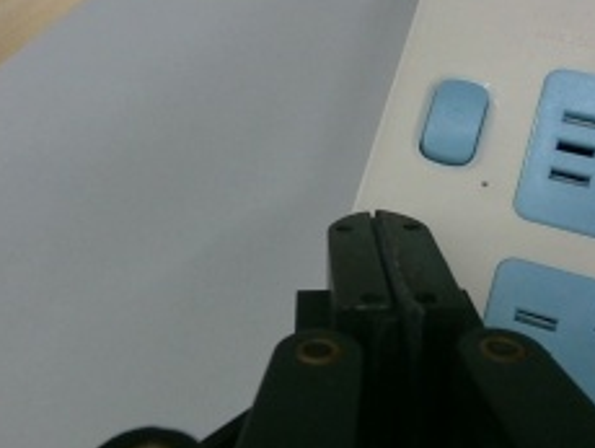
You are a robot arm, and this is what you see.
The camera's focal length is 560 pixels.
How long is the blue switch near column 459, row 99, measured along its longest visible side? Use a full sentence.
=> In the real world, the longest dimension of the blue switch near column 459, row 99 is about 19 mm.
How far is the blue switch near column 459, row 99 to the power strip near column 560, row 143? Use a full sentence.
=> The blue switch near column 459, row 99 and the power strip near column 560, row 143 are 23 mm apart.
I'm curious how wide the blue switch near column 459, row 99 is. Use a full sentence.
=> The blue switch near column 459, row 99 is approximately 11 mm in width.
